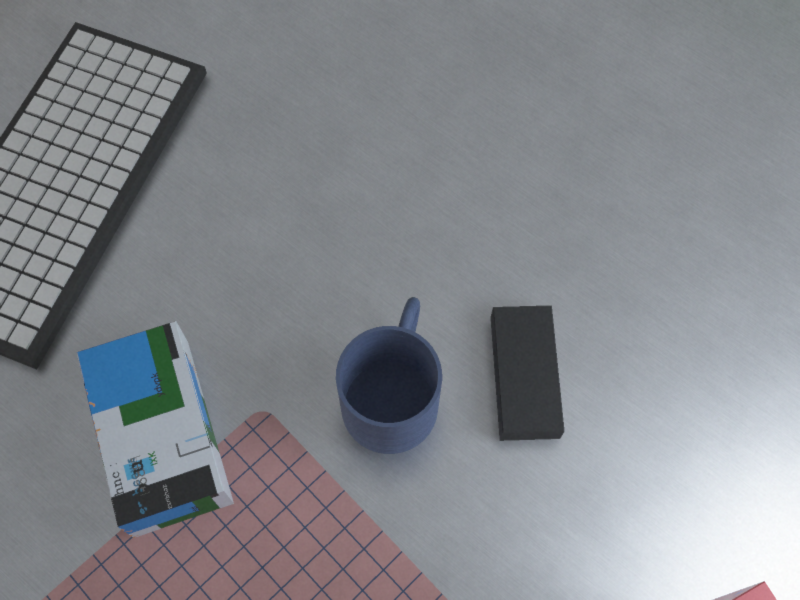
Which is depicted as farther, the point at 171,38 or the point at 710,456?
the point at 171,38

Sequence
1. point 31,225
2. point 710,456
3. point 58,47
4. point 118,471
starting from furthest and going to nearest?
point 58,47 → point 31,225 → point 710,456 → point 118,471

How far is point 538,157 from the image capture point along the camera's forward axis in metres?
0.85

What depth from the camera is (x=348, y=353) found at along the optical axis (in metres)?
0.70

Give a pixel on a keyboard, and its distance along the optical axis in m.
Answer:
(78, 173), 0.819 m

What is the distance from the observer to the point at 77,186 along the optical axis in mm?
814

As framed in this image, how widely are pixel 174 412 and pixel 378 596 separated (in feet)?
0.65

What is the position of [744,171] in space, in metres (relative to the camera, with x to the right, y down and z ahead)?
(0.296, -0.110, 0.841)

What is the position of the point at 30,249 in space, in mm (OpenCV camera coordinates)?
(-299, -41, 793)

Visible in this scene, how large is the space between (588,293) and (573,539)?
0.20 meters

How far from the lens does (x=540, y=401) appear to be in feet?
2.42

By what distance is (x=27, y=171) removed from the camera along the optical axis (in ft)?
2.69

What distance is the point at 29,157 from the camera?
32.60 inches

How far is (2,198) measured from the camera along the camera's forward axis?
0.81 m

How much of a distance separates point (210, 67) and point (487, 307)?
1.100 feet

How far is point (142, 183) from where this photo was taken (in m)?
0.83

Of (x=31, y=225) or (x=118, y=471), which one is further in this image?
(x=31, y=225)

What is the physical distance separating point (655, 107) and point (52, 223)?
1.723ft
